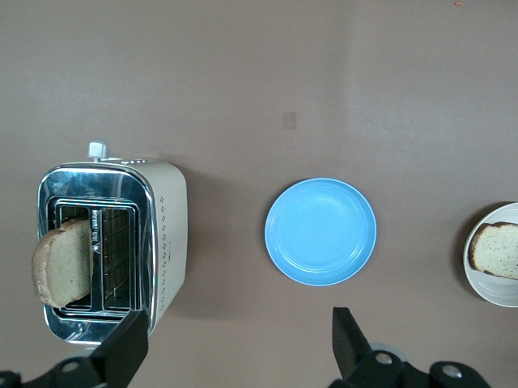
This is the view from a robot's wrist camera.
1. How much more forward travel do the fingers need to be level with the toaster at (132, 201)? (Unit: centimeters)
23
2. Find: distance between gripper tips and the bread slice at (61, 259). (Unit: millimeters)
317
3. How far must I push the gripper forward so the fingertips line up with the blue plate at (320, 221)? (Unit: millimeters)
407
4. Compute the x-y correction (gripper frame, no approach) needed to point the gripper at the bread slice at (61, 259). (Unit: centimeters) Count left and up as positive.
(23, -3)
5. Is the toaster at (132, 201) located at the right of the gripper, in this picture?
No.
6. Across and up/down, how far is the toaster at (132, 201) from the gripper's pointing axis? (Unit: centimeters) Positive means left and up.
(15, 4)
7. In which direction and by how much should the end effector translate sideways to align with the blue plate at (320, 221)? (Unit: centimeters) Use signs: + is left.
-12
